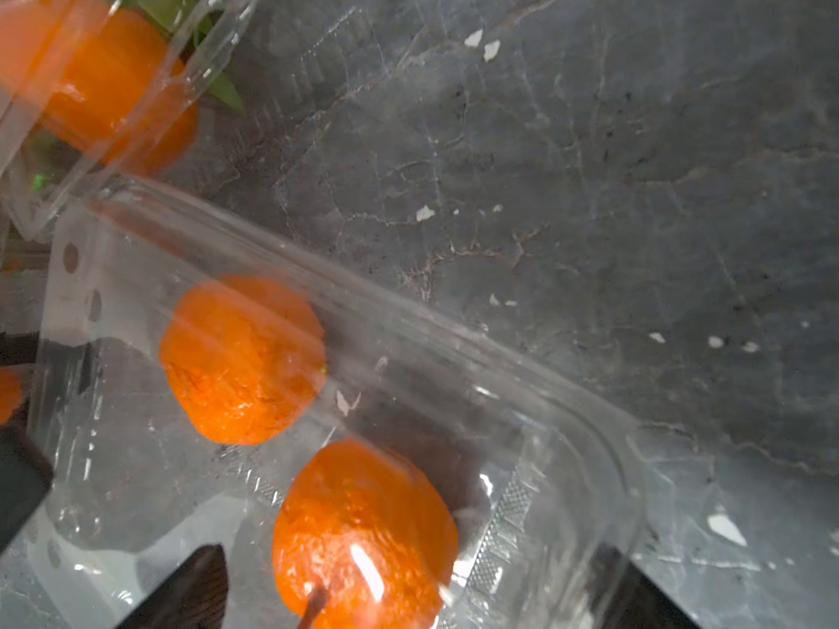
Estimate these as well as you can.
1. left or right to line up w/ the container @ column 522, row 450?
right
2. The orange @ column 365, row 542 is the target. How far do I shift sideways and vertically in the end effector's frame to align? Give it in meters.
left by 0.015 / down by 0.023
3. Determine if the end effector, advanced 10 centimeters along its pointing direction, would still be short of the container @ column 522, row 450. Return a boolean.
False
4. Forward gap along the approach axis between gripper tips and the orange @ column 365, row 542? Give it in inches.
0.9
